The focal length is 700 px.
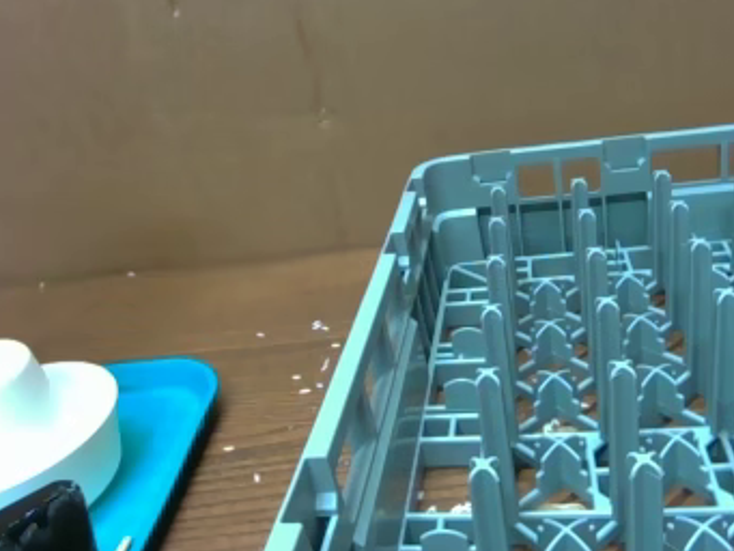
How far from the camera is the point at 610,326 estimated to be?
12.56 inches

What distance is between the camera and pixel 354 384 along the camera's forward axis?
0.280m

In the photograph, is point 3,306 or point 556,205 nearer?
point 556,205

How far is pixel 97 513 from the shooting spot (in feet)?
1.269

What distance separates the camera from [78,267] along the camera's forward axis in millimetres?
715

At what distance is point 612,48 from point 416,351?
12.33 inches

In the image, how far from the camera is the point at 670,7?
520 mm

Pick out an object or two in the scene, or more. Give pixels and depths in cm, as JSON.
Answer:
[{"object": "cup", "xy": [9, 422], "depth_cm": 37.4}]

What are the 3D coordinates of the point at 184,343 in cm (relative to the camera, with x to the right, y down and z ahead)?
(-14.0, 5.2, 55.2)

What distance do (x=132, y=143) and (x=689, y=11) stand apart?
0.482 meters

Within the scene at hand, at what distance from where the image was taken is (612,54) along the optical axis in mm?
543

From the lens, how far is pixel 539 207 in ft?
1.654

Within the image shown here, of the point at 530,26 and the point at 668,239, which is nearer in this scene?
the point at 668,239

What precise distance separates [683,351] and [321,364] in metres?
0.235

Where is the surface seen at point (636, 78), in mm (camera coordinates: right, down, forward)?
(219, -160, 548)

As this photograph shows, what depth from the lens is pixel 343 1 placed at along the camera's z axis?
0.554 metres

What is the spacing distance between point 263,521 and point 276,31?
0.388m

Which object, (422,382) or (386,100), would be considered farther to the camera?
(386,100)
